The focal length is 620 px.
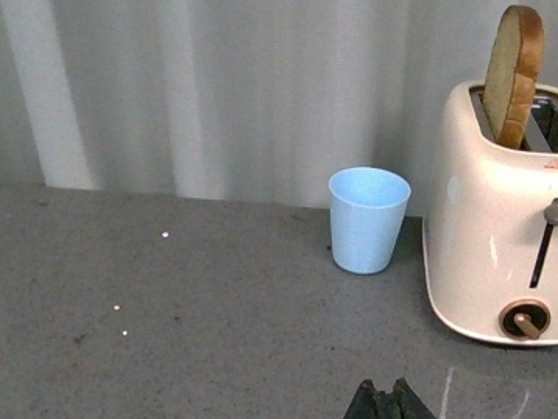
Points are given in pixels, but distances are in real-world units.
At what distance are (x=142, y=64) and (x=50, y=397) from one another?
369mm

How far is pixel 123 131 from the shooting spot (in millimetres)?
730

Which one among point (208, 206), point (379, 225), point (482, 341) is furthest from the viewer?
point (208, 206)

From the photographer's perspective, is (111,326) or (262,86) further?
(262,86)

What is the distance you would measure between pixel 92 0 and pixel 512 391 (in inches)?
21.49

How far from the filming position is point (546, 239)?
439mm

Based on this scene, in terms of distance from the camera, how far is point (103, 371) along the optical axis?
0.484 m

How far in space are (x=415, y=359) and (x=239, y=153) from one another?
1.066 feet

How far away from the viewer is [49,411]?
447 mm

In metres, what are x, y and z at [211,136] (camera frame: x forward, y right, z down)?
(0.700, -0.073, -0.079)

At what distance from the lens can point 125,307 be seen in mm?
558

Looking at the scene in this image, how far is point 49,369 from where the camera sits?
487mm

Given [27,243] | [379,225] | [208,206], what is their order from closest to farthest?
[379,225]
[27,243]
[208,206]

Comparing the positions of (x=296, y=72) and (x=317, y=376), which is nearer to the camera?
(x=317, y=376)

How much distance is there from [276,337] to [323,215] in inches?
8.66

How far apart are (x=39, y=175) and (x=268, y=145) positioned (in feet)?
0.944

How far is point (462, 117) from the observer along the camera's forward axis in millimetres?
525

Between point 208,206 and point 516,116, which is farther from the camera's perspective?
point 208,206

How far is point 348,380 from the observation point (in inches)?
18.65

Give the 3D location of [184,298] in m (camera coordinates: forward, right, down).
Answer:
(0.570, -0.086, 0.082)

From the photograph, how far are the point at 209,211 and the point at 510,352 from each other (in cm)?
36.8

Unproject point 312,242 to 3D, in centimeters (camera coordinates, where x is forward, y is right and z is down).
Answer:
(65.8, 3.6, 3.5)

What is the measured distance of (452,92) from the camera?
0.586 meters
